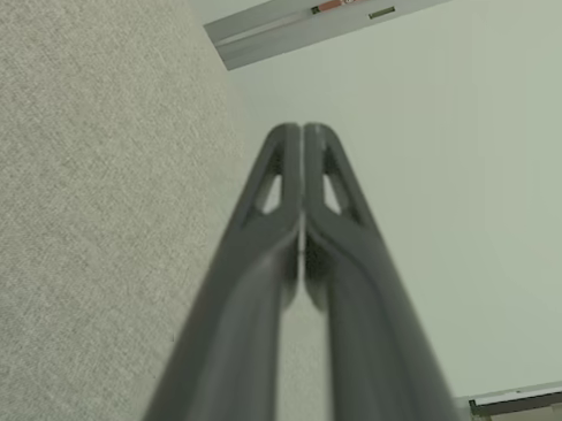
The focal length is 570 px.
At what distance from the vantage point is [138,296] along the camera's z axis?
278mm

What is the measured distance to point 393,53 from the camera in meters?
0.751

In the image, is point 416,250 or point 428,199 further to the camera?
point 416,250

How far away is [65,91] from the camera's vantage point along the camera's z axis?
253 mm

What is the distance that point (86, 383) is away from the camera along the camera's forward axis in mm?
238

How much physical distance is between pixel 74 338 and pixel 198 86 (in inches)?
8.27

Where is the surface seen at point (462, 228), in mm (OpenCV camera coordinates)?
(301, 27, 948)

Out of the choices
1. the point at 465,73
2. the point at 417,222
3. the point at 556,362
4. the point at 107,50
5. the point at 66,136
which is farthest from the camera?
the point at 556,362

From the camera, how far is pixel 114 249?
26.7 cm

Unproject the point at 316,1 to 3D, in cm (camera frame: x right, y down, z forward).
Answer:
(4.8, -28.0, 71.9)

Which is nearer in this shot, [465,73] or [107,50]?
[107,50]

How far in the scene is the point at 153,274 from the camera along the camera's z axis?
0.955 ft

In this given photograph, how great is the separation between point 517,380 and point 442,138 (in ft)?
2.072

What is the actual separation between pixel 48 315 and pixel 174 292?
3.45 inches

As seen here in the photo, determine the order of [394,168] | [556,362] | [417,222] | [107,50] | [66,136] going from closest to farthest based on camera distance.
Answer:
[66,136] → [107,50] → [394,168] → [417,222] → [556,362]

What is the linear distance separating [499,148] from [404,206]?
0.580ft

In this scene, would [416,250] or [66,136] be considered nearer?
[66,136]

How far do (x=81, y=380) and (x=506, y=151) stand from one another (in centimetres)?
75.1

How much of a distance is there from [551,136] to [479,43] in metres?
0.195

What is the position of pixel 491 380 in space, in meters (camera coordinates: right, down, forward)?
(0.431, 0.343, 1.217)

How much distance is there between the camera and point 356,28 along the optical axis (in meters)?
0.735

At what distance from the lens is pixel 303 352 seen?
17.89 inches

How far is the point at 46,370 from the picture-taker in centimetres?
22.1
